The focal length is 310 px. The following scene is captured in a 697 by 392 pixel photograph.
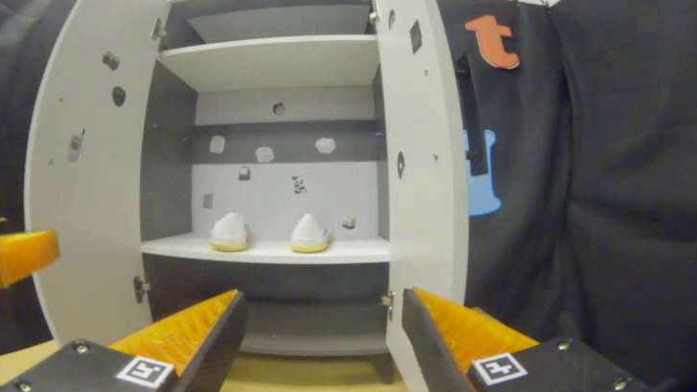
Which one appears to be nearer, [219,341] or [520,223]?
[219,341]

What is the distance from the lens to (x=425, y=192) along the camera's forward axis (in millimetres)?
320

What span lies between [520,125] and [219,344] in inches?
43.00

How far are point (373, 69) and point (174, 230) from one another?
654mm

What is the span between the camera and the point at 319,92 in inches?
30.35

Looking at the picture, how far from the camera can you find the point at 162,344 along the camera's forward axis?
0.283 ft

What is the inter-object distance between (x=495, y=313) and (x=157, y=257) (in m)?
1.064

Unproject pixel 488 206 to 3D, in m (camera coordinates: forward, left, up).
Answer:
(0.908, -0.450, -0.046)

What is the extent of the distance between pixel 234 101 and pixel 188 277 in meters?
0.541

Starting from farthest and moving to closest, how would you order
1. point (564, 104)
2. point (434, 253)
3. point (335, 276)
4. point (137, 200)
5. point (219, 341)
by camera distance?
1. point (564, 104)
2. point (335, 276)
3. point (137, 200)
4. point (434, 253)
5. point (219, 341)

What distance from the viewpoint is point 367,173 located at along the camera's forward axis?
77.7 cm

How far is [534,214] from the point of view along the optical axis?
0.896 m

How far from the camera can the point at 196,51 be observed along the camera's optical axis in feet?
1.732

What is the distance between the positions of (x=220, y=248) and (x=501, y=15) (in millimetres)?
1373

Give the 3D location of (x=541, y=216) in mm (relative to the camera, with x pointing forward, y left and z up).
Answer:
(906, -668, -98)

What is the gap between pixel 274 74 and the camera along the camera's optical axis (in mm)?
687

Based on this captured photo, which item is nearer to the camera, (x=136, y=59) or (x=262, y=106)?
(x=136, y=59)

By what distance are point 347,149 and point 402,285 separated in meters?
0.467

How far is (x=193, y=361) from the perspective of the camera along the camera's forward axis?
3.16 inches

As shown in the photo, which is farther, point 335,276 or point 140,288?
point 335,276

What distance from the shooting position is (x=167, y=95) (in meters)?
0.577

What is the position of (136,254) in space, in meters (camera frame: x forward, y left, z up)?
(0.452, 0.381, -0.132)

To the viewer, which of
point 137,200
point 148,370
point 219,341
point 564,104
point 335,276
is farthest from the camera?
point 564,104
